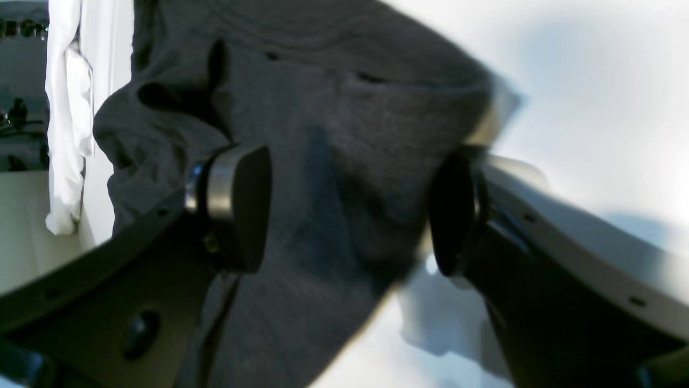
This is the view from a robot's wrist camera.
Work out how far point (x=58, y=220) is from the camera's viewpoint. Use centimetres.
roughly 74.4 cm
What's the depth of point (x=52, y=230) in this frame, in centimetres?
roughly 77.3 cm
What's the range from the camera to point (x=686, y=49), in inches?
roughly 2.8 in
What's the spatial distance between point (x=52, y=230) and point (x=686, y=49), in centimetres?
roughly 112.1 cm
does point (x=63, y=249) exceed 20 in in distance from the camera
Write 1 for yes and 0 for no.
1
